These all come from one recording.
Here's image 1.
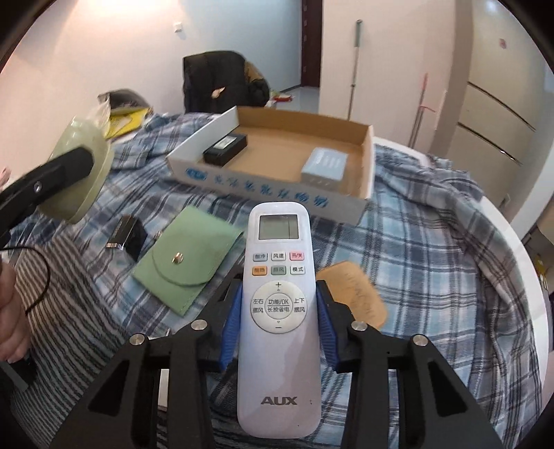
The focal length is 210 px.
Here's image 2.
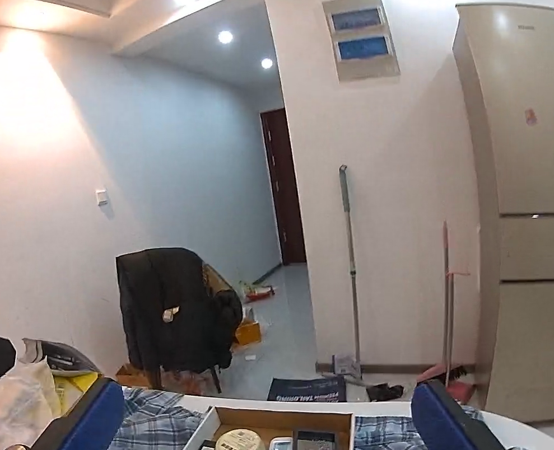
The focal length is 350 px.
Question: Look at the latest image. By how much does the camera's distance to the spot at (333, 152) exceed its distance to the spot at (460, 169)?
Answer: 242 mm

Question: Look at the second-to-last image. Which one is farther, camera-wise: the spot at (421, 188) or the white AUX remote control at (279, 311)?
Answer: the spot at (421, 188)

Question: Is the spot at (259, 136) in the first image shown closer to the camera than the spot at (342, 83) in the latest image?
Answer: yes

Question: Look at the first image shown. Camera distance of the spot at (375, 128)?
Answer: 1344 mm

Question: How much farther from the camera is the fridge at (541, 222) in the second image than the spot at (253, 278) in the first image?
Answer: 868 mm

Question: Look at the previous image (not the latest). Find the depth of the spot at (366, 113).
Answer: 1294 mm

